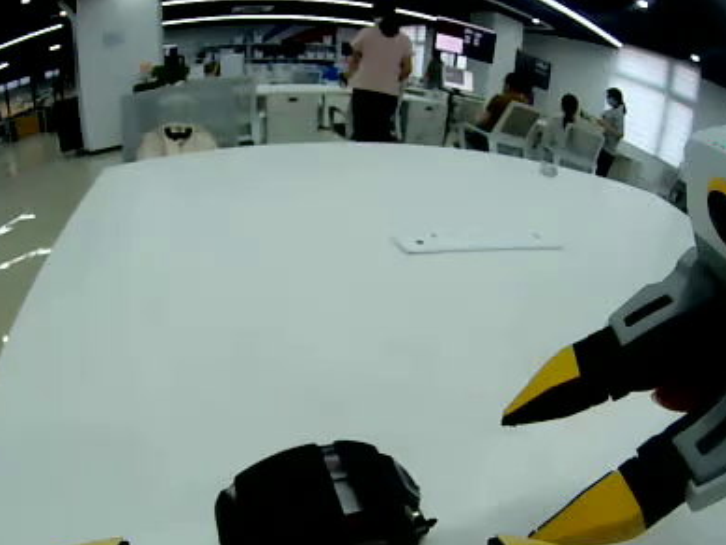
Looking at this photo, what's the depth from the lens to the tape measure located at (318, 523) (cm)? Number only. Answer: 11.6
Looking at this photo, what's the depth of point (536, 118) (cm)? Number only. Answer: 308.7
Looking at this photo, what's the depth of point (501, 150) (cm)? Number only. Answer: 311.1
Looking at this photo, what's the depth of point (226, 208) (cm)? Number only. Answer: 54.5
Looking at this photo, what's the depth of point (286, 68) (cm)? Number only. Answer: 462.8
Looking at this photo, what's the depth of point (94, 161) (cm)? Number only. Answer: 354.8
